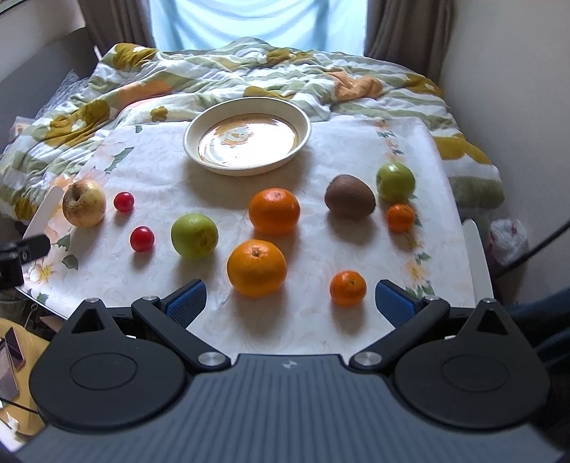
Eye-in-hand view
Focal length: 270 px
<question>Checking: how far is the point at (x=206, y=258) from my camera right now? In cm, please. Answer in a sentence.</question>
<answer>The z-distance from the camera to the point at (x=206, y=258) is 29.2cm.</answer>
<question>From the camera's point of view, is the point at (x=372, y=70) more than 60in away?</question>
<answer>No.</answer>
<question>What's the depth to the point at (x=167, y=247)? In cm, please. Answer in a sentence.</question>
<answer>The depth of the point at (x=167, y=247) is 30.1cm.</answer>
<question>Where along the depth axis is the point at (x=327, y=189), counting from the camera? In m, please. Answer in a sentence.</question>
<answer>From where the picture was taken, the point at (x=327, y=189) is about 0.322m away.</answer>
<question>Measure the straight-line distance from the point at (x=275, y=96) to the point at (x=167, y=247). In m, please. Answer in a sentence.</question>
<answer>As the crow flies, the point at (x=275, y=96) to the point at (x=167, y=247) is 0.651m.</answer>
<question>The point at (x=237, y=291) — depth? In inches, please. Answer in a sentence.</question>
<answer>Relative to the camera, the point at (x=237, y=291) sits at a depth of 10.6in.</answer>
